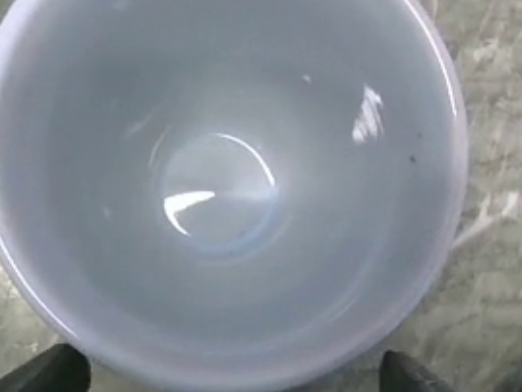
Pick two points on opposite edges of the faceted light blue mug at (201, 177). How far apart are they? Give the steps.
True size ≈ 8.4 cm
Edges: (31, 302), (426, 14)
Size in the image = √((426 - 31)² + (302 - 14)²) = 489 px
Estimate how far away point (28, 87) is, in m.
0.133
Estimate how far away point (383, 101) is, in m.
0.145
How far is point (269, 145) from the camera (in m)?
0.200
